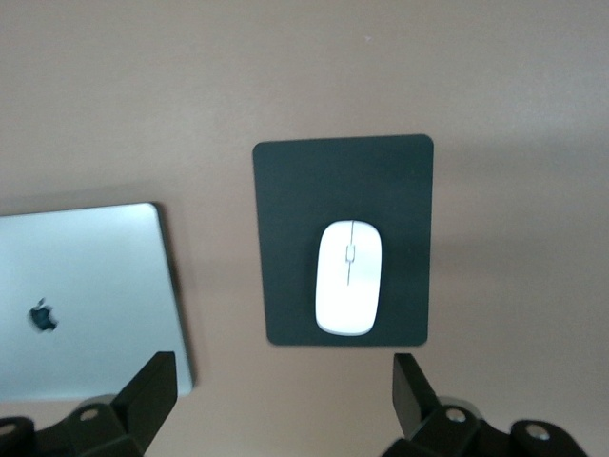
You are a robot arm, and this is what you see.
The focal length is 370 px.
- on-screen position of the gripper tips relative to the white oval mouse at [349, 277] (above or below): below
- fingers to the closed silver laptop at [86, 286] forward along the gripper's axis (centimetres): 21.5
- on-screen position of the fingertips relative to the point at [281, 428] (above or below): above
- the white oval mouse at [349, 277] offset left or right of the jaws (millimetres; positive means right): 48
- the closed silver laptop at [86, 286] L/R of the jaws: left
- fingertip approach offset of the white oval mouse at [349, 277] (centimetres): 17.4
